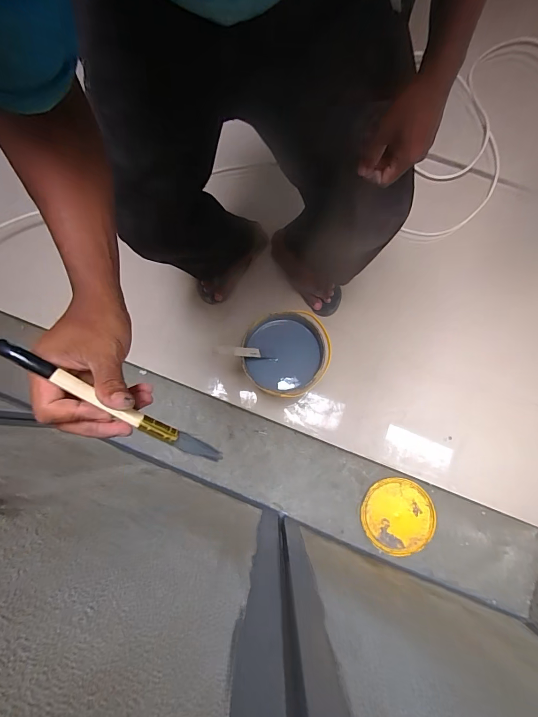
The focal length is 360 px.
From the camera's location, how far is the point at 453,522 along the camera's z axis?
0.903 meters

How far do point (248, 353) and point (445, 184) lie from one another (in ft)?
2.613

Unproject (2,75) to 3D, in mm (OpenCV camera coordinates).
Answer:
(-193, -205, 269)

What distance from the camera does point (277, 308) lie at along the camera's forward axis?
3.335ft

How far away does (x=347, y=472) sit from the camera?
3.085 ft

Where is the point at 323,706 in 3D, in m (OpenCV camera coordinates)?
(0.043, 0.273, 0.271)

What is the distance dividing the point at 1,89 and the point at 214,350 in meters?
0.721

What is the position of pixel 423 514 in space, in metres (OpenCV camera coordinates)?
(0.392, 0.399, 0.899)

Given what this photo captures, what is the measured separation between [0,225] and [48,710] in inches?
53.03

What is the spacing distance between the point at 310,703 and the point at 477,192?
1212 mm

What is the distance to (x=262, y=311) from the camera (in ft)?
3.329

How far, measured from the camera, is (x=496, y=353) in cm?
98.2

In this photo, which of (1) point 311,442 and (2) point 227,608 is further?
(1) point 311,442

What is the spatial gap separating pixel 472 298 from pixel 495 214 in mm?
267

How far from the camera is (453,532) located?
2.954ft

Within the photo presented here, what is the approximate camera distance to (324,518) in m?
0.918

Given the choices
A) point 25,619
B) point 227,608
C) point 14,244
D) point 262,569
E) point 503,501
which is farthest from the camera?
point 14,244

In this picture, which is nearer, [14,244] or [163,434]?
[163,434]

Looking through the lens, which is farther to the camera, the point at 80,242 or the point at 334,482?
the point at 334,482

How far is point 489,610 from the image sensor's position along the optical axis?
828 millimetres

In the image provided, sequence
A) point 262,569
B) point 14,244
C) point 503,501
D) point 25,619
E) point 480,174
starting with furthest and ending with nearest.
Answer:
1. point 14,244
2. point 480,174
3. point 503,501
4. point 262,569
5. point 25,619

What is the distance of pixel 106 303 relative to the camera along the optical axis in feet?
0.992

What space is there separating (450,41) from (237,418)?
2.671 feet
